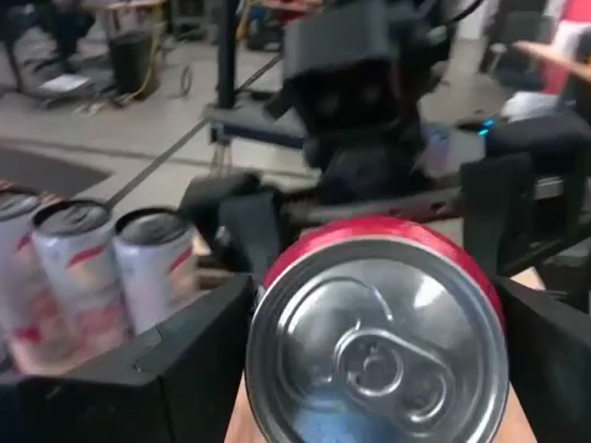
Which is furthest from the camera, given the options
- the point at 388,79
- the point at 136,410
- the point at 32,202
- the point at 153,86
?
the point at 153,86

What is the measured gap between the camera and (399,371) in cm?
8.4

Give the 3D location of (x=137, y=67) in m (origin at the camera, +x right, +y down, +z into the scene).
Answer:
(-1.494, -1.473, 3.961)

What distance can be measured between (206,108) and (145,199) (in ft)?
5.372

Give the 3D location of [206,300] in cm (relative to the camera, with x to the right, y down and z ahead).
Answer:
(-2.0, 1.8, 9.1)

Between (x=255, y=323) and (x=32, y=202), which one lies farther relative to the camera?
(x=32, y=202)

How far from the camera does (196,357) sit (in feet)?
0.239

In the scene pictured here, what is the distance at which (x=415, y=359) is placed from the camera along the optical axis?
8.4cm

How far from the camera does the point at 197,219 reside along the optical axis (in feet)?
0.666

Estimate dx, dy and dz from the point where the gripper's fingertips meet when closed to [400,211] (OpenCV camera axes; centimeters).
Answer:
(2.8, -2.5, 7.6)

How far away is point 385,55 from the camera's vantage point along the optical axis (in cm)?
15.1

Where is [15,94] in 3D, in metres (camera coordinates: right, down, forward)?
(-2.601, -1.191, 3.989)

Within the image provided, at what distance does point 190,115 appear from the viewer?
3.839 metres

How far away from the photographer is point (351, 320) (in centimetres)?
8.7

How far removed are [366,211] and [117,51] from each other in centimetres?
432.7

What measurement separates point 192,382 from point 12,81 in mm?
5113

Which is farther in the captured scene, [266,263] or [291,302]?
[266,263]

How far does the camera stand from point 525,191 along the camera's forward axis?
0.498ft

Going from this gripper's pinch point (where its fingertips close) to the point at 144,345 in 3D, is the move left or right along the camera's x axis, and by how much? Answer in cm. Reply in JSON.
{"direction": "left", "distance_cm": 4.7}

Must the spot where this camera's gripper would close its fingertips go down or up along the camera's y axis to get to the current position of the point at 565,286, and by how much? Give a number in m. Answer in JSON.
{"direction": "down", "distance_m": 0.092}

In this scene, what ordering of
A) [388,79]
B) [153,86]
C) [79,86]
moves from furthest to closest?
[153,86]
[79,86]
[388,79]

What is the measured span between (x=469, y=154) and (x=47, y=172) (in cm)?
271.1

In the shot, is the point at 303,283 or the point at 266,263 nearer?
the point at 303,283

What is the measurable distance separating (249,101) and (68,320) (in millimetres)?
883

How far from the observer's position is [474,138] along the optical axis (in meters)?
1.224

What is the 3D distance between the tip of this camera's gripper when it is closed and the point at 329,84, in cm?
9.6

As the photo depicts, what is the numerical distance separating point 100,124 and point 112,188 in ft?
3.778
